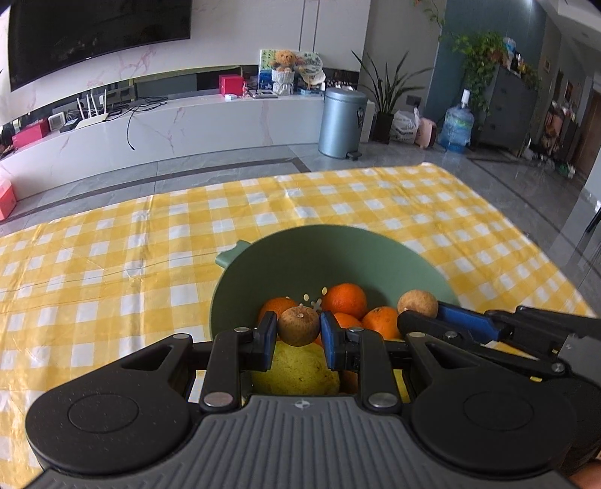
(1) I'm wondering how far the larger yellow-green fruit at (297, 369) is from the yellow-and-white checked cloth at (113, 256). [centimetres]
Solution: About 29.1 centimetres.
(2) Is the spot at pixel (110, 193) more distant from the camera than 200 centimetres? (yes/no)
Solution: No.
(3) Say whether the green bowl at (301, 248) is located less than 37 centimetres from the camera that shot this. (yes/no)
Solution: Yes.
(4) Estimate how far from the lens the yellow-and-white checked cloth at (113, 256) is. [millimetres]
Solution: About 312 millimetres.
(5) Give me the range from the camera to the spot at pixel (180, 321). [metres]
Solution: About 0.260 metres.
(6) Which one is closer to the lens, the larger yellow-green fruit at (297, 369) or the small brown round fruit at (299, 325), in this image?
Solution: The small brown round fruit.
